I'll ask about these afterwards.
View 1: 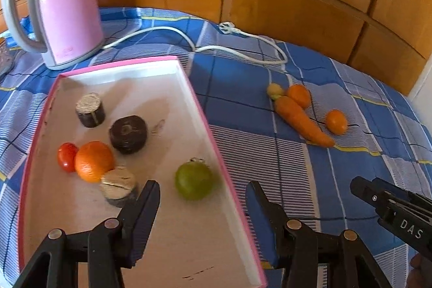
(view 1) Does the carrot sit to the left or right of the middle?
right

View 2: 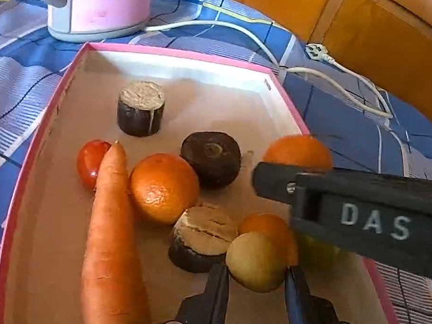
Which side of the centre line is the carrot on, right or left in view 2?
left

